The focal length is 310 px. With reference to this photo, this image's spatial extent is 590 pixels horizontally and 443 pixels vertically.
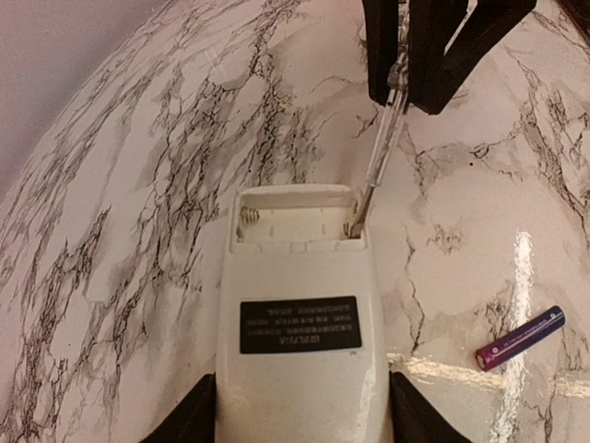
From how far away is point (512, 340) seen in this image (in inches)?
3.92

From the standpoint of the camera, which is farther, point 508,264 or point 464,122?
point 464,122

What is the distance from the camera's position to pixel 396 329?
0.124 m

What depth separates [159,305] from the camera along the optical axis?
0.532 feet

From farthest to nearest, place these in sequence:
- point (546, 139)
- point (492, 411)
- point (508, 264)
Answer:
point (546, 139)
point (508, 264)
point (492, 411)

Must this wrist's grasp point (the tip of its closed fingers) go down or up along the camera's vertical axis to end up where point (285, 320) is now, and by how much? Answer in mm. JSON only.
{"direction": "up", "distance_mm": 25}

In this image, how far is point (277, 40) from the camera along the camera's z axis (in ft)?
0.881

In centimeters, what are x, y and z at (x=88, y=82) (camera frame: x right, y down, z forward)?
(-36.2, -24.8, 40.8)

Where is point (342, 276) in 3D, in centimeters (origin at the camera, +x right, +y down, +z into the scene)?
(1.4, 1.6, 10.2)

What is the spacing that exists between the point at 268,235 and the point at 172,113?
0.650 feet

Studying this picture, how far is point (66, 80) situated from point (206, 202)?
0.497 meters

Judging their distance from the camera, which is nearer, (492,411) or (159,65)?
(492,411)

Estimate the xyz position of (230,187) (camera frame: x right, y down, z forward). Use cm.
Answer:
(-4.3, -2.5, 18.8)

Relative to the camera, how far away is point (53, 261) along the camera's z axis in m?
0.212

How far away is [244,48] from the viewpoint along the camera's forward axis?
0.278 meters

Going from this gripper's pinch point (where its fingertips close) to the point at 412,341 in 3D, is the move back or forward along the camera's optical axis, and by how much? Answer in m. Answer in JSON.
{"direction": "forward", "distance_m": 0.027}

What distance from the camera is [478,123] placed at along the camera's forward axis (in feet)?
0.530

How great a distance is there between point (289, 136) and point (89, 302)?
17.9cm

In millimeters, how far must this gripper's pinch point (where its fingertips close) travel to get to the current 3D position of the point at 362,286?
40

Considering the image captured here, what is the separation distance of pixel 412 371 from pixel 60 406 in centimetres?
22.3

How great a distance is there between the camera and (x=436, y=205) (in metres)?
0.146

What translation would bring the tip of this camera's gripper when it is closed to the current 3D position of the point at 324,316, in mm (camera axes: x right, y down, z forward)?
(6, -26, 1)

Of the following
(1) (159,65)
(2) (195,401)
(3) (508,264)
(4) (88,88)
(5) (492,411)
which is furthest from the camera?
(4) (88,88)

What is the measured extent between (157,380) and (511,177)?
218 millimetres

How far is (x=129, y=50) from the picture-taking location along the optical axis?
41.5cm

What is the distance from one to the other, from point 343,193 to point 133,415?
16.1 cm

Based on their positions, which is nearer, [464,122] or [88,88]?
[464,122]
